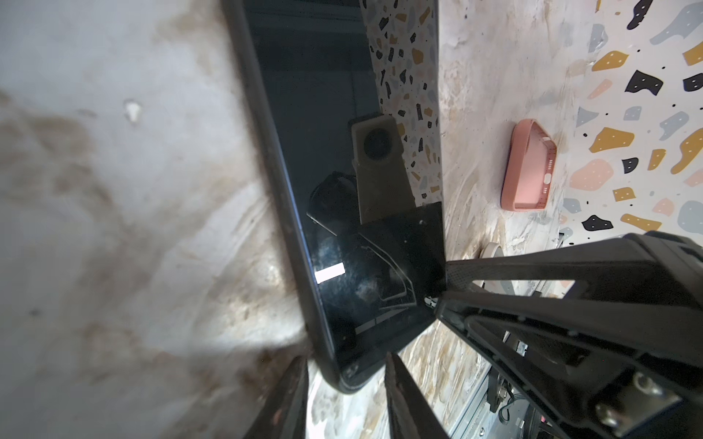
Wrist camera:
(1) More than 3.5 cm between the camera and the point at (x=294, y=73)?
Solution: Yes.
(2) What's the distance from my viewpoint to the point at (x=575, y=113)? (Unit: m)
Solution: Depth: 0.395 m.
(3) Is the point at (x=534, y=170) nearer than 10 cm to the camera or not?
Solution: No.
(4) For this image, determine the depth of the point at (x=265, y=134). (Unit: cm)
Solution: The camera is 7.1 cm from the point at (x=265, y=134).
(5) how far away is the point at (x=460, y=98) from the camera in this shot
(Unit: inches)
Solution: Close to 5.7 in.
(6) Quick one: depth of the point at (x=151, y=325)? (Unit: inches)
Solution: 2.4 in, roughly.
